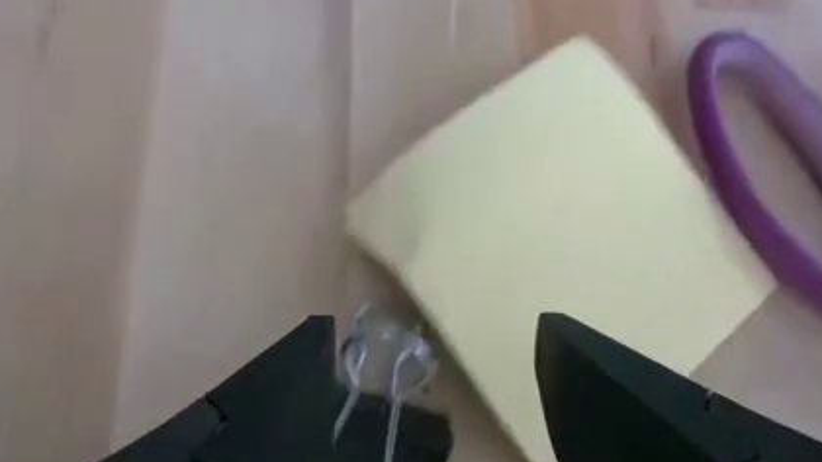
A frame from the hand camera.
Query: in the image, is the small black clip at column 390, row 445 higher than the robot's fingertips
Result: No.
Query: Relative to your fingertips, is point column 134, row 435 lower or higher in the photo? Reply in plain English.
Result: In the photo, point column 134, row 435 appears lower than the fingertips.
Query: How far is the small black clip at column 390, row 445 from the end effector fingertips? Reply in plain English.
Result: Distance from the fingertips to the small black clip at column 390, row 445: 3.0 cm.
